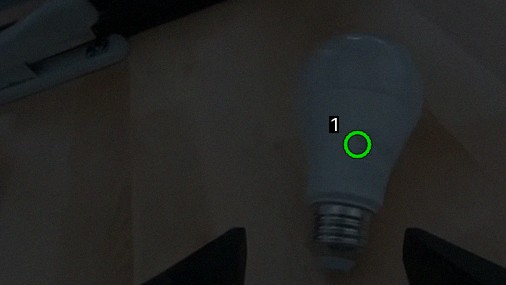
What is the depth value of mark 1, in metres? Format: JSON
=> {"answer_m": 0.14}
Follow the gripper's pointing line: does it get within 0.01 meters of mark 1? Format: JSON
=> {"answer": false}
